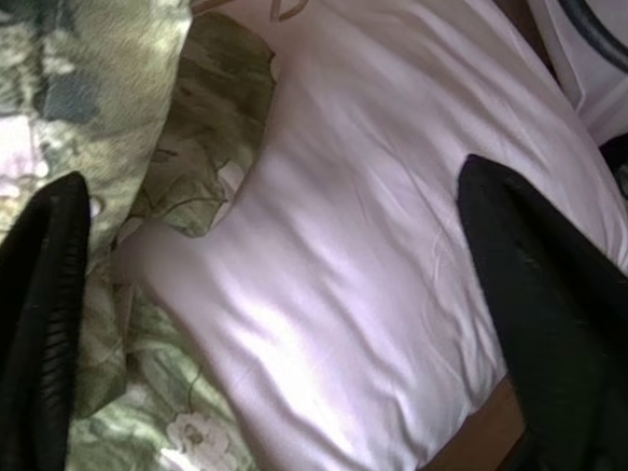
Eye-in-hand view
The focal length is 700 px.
* **the spot at (141, 371) depth:** 36.5 centimeters
* **true distance the spot at (456, 404) to the spot at (309, 248):** 14.4 centimeters
* **the spot at (198, 77) depth (from camera):** 41.2 centimeters
* **measured distance the spot at (198, 77) to the spot at (141, 371):** 17.5 centimeters
* **shallower of the spot at (406, 452) and the spot at (452, 70):** The spot at (406, 452)
* **viewer distance to the spot at (309, 248):** 43.6 centimeters
* **the spot at (406, 452) → the spot at (236, 105) length:** 23.6 centimeters
* **the spot at (236, 105) distance from viewpoint:** 41.7 centimeters
